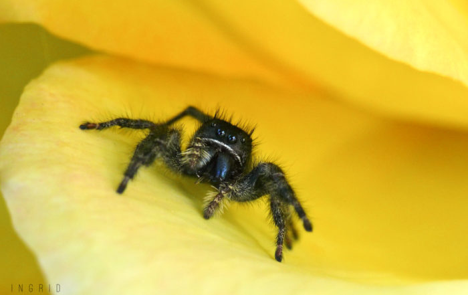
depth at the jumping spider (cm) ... 6
